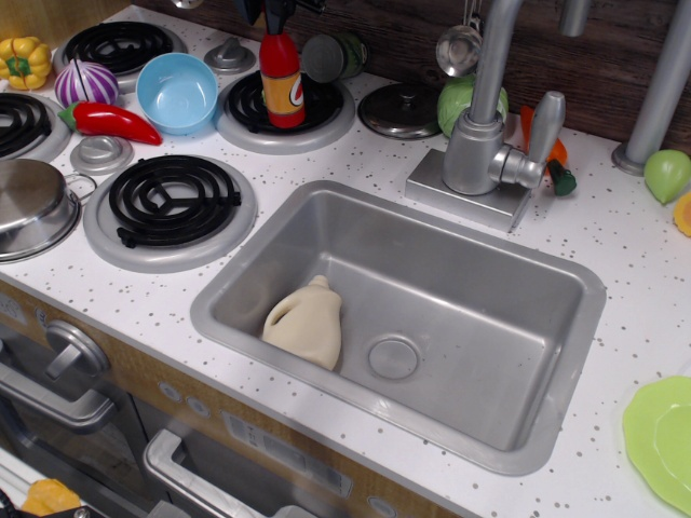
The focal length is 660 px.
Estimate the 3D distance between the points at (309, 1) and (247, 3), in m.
0.059
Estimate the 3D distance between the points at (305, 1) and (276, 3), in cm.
2.0
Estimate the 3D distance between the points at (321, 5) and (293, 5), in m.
0.049
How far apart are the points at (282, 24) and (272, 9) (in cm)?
1.9
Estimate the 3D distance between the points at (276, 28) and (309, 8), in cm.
4.1
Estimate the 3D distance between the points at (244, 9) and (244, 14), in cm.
0.9
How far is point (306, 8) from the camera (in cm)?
47.8
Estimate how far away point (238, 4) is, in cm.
50.2
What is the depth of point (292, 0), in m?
0.478
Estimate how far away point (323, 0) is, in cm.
47.1
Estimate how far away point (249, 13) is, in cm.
51.4
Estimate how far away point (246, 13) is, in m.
0.509
